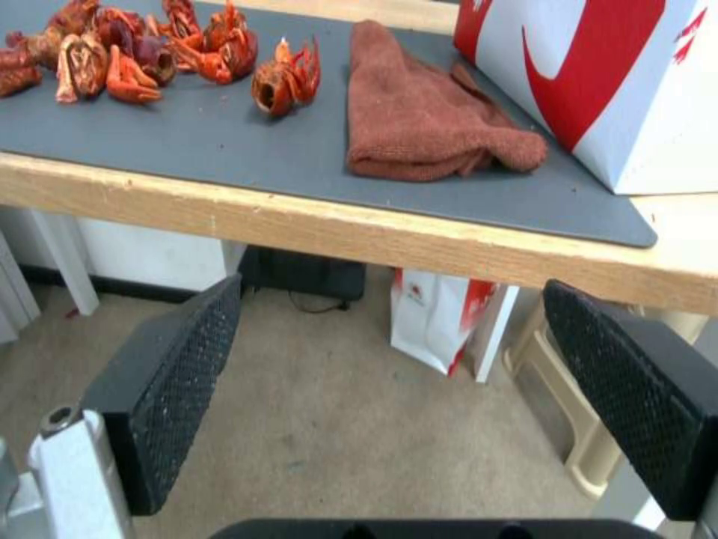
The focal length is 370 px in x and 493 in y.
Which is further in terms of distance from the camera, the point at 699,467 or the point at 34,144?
the point at 34,144

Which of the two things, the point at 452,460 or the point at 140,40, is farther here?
the point at 452,460

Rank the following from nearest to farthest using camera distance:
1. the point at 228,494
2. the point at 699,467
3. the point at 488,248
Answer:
the point at 699,467 < the point at 488,248 < the point at 228,494

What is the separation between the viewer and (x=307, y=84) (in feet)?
0.95

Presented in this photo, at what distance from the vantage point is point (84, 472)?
6.2cm

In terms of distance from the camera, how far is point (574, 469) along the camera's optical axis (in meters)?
0.90

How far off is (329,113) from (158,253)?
0.99 meters

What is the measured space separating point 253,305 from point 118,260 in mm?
424

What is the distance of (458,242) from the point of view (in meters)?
0.21

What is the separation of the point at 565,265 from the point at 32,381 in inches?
50.14

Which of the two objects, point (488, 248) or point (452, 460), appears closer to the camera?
point (488, 248)

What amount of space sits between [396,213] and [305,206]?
0.05m

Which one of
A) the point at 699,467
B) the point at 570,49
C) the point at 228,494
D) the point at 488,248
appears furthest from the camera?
the point at 228,494

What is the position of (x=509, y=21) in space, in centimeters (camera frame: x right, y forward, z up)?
(14.1, 33.7, 17.4)

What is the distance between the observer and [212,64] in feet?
0.99

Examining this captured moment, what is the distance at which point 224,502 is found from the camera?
81.1cm

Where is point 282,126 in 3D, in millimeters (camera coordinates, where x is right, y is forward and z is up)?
(-57, 269, 80)

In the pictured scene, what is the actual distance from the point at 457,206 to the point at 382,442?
77.8cm

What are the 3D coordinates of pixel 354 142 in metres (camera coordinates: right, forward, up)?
(-0.003, 0.229, 0.060)

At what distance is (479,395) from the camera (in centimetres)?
99.5

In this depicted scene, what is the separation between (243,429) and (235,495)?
12.5cm

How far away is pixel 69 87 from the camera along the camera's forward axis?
0.863 feet

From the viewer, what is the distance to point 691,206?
0.25 metres
